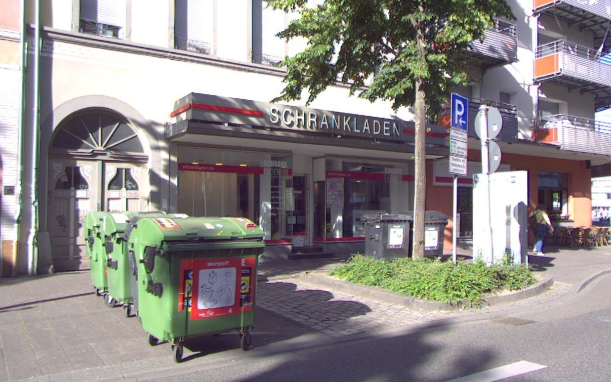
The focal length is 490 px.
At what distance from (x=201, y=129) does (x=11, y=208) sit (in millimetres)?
4516

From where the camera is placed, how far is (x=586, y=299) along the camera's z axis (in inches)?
353

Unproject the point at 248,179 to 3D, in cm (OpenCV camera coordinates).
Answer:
(-192, -38, 1597)

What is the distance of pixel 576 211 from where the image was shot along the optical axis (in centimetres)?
2364

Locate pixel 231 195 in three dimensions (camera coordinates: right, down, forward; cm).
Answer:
(-243, 14, 1582)

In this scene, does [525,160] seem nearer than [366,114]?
No

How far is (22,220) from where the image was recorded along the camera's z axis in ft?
33.8

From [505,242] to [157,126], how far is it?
9.18 m

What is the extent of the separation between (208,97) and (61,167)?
384cm

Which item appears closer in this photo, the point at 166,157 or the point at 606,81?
the point at 166,157

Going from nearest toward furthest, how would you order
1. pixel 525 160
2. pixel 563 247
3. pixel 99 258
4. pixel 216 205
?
pixel 99 258
pixel 216 205
pixel 563 247
pixel 525 160

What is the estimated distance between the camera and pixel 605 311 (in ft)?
25.5

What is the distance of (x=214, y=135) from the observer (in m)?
12.1

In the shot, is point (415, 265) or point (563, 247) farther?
point (563, 247)

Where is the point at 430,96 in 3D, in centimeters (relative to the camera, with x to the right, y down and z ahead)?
(278, -203, 1123)

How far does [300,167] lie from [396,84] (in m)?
5.58

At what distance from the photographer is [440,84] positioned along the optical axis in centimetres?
1150

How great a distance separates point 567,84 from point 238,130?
1763 cm

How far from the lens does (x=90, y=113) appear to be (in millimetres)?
13708

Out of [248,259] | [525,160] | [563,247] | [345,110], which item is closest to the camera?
[248,259]

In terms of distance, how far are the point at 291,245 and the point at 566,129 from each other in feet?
42.7

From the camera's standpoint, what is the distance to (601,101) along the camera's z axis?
2620 centimetres

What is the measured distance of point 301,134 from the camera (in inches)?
503
